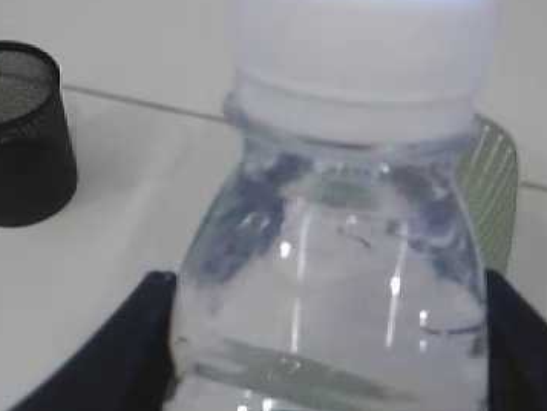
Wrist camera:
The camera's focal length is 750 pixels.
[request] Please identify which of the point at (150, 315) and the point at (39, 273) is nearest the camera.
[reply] the point at (150, 315)
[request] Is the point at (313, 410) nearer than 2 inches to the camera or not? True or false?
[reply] false
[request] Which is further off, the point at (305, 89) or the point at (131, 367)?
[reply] the point at (305, 89)
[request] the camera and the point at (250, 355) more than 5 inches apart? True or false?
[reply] false
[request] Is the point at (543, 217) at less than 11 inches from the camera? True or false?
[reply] false
